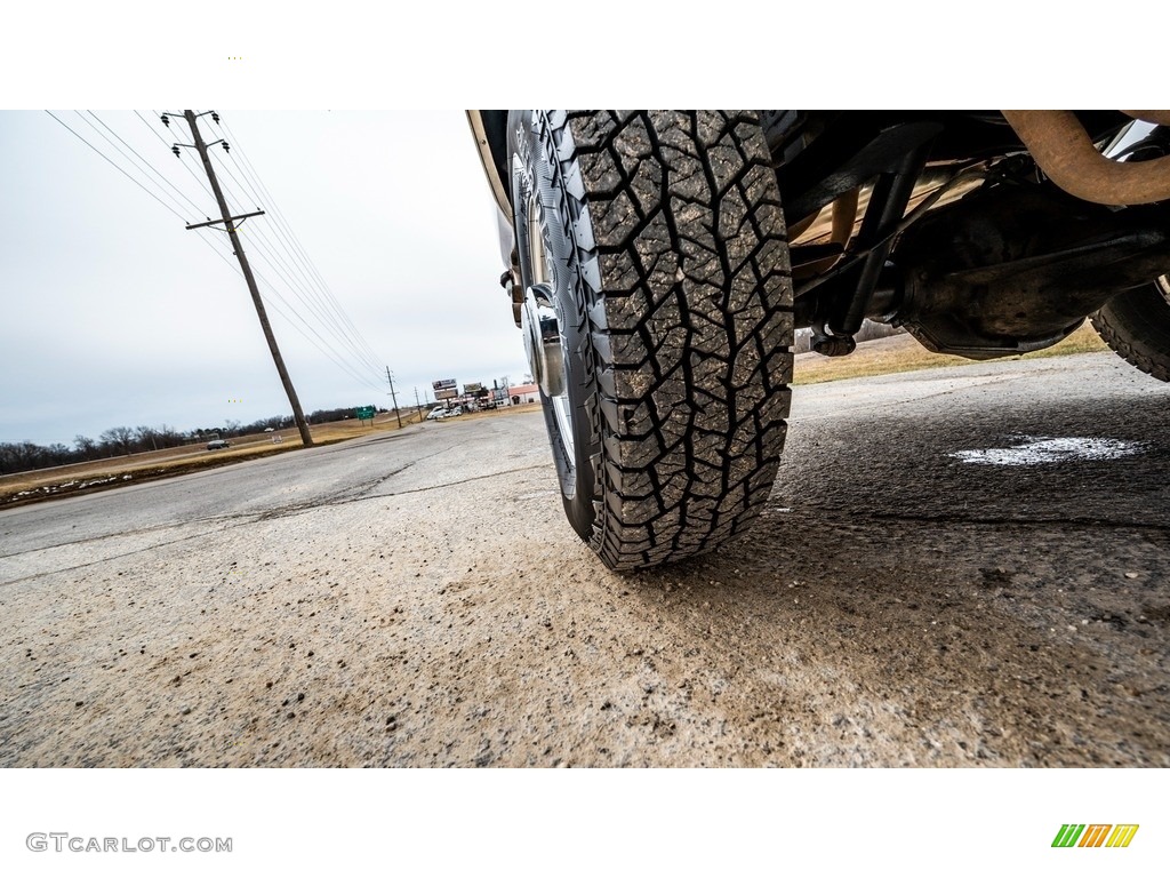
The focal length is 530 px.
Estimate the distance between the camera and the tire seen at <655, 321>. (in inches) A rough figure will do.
27 inches.
